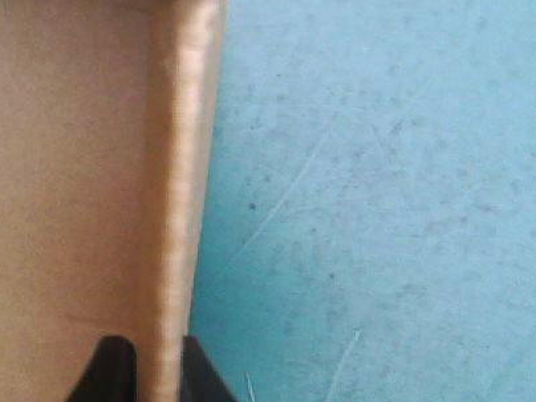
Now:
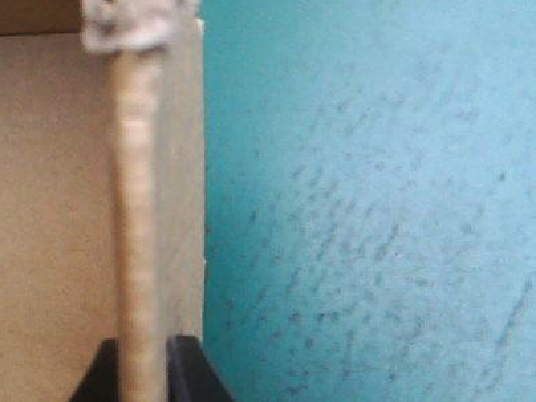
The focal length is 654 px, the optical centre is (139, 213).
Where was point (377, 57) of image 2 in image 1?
out of view
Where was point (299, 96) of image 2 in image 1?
out of view
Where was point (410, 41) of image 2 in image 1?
out of view
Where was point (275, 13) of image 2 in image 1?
out of view
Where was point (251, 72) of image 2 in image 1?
out of view
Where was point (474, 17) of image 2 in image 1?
out of view
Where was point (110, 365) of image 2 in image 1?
on the gripper
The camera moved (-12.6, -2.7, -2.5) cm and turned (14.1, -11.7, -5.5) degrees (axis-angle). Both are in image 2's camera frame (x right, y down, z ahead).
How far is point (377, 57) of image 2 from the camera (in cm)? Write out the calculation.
Match in image 1: out of view, so can't triangulate
Estimated depth ≈ 25.8 cm
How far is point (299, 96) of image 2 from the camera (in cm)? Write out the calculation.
Match in image 1: out of view, so can't triangulate
Estimated depth ≈ 26.4 cm
